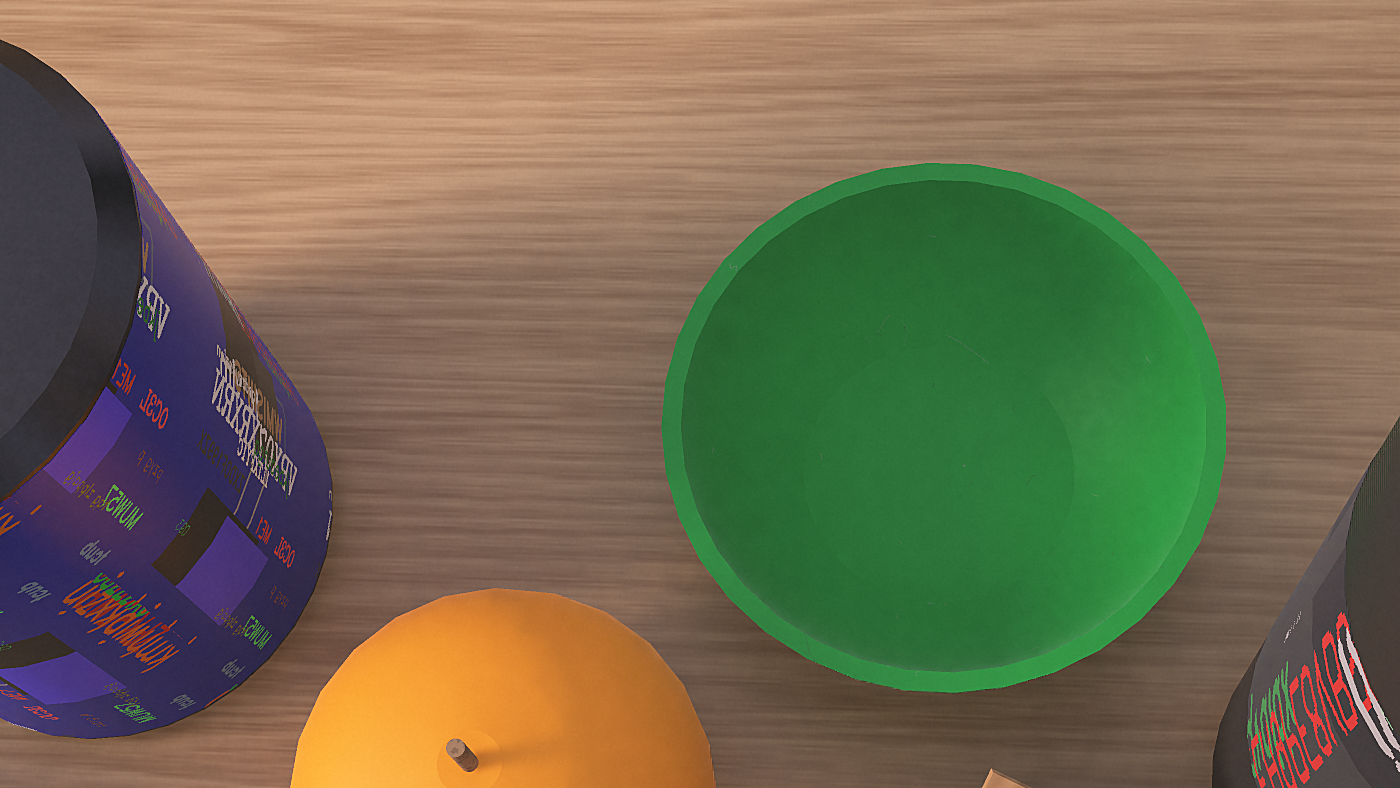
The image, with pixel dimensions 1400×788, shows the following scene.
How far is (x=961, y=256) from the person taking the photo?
0.372m

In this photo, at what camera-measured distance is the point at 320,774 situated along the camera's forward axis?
0.315 metres

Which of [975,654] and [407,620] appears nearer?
[407,620]

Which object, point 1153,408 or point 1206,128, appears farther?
point 1206,128

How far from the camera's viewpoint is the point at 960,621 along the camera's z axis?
1.178 feet

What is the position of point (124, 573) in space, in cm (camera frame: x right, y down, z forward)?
(-7.8, 2.4, 31.0)

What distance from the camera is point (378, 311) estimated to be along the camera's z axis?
394 mm

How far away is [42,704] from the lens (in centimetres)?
34.3

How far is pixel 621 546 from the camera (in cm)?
37.5

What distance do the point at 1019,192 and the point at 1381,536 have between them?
0.139 meters

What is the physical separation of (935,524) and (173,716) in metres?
0.126

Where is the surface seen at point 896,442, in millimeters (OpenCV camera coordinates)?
(32, 8, 373)

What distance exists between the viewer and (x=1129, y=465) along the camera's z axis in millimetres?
361

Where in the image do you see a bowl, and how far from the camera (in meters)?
[944,427], 0.373 meters

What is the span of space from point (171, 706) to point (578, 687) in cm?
8.2

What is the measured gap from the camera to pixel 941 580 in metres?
0.364

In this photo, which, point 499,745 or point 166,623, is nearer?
point 499,745

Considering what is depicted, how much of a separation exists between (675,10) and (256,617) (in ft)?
0.440
